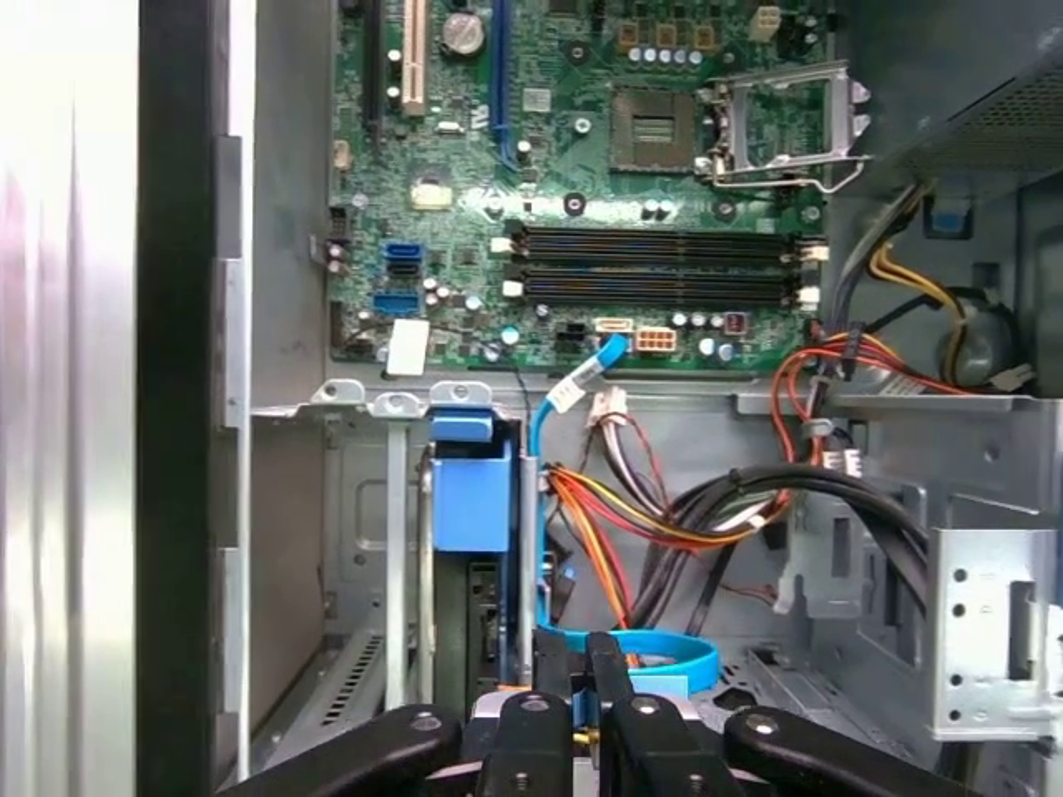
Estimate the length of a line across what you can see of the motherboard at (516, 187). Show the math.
True size ≈ 24.2 cm
Endpoints: (333, 187), (821, 187)
Apparent size = 821 - 333 = 488 px
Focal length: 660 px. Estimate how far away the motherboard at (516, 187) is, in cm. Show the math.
Depth = focal length × true size / apparent size = 660 × 24.2 / 488 = 32.7 cm
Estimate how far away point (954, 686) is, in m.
0.185
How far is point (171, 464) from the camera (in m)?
0.167
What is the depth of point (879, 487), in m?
0.272
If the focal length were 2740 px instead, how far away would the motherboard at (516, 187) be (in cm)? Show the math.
Depth = focal length × true size / apparent size = 2740 × 24.2 / 488 = 135.9 cm
